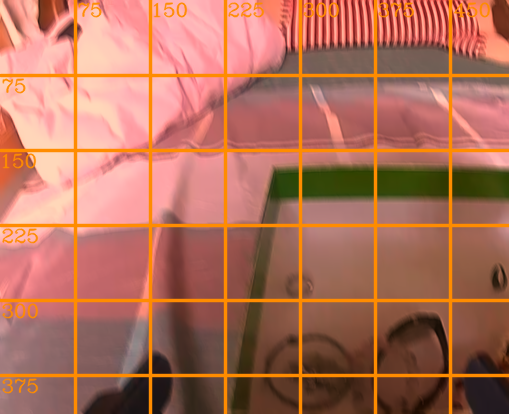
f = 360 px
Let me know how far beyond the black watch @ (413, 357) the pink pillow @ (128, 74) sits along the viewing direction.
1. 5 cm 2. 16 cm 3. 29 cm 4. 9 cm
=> 3.
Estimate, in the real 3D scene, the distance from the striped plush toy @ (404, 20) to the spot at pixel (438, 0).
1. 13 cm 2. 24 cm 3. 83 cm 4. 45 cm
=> 1.
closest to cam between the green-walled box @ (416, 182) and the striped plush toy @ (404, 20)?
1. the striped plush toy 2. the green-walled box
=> 2.
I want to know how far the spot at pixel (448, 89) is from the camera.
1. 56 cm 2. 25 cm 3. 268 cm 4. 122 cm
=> 1.
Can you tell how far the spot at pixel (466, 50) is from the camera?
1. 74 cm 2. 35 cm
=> 1.
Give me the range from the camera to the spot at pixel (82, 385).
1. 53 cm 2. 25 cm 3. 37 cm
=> 2.
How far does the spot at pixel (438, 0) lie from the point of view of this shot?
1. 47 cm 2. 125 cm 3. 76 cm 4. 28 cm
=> 3.
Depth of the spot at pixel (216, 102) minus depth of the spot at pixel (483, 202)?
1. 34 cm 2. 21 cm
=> 1.
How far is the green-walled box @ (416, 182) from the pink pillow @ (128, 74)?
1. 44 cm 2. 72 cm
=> 1.
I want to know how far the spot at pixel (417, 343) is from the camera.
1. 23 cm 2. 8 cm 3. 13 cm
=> 1.
